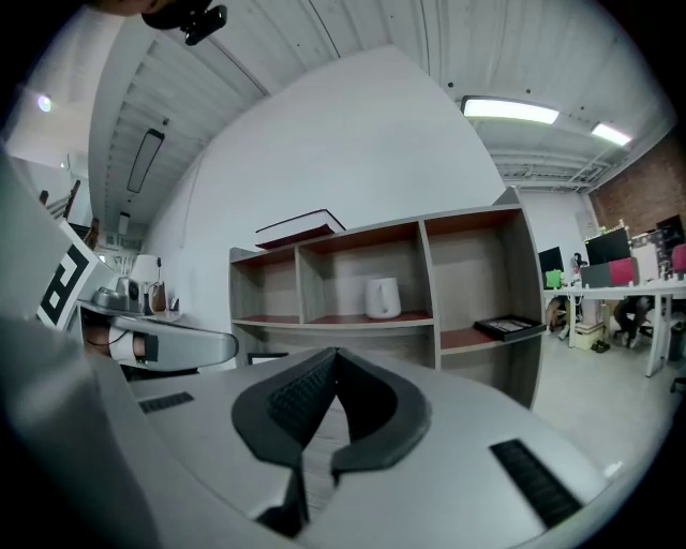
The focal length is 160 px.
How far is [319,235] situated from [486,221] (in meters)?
0.414

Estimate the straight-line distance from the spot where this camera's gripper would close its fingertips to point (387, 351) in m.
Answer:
0.387

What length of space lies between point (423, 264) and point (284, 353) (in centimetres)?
54.5

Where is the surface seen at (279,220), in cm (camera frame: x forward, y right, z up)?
(62.6, -25.7, 20.9)

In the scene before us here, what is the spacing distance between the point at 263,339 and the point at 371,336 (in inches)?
17.24

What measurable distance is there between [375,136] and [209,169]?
4.777ft

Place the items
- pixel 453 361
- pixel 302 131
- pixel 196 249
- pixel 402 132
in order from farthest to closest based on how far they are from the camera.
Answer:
pixel 196 249, pixel 302 131, pixel 402 132, pixel 453 361

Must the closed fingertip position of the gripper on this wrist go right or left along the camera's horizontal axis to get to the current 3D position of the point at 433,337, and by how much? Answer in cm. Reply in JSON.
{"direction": "right", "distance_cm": 19.3}

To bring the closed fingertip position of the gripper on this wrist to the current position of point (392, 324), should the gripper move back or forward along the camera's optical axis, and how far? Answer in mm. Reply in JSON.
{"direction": "forward", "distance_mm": 206}

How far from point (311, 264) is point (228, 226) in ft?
2.136

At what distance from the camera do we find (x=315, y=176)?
1.919 ft

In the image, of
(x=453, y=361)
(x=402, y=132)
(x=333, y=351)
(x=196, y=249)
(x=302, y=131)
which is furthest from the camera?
(x=196, y=249)

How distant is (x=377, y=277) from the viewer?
466 mm

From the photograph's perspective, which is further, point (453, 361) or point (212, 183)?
point (212, 183)

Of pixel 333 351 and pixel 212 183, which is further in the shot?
pixel 212 183

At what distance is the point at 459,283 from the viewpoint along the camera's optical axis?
1.251ft

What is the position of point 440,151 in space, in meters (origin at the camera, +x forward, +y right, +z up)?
(0.421, 0.328, 0.400)

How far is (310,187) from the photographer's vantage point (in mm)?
588

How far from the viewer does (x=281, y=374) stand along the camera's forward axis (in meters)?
0.066

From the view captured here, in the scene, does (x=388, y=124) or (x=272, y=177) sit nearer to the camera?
(x=388, y=124)

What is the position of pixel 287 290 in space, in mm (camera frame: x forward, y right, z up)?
(565, -195, -68)

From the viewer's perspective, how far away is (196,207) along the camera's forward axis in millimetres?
1019

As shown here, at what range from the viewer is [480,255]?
36.3cm

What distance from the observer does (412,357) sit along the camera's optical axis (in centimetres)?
39.8

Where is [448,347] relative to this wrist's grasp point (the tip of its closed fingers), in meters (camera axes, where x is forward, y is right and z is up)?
(0.169, 0.222, -0.102)

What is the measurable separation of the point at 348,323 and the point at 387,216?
32.9 centimetres

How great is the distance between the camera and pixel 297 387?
0.210ft
